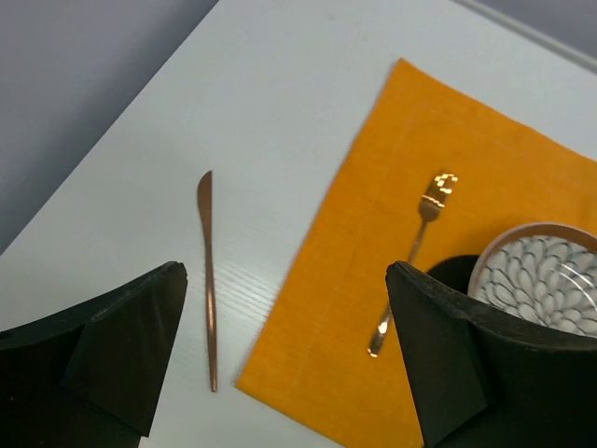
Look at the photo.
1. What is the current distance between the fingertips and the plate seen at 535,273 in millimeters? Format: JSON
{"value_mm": 341}
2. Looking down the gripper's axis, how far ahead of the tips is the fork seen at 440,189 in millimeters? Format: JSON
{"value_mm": 205}
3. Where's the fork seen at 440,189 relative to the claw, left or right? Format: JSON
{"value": "right"}
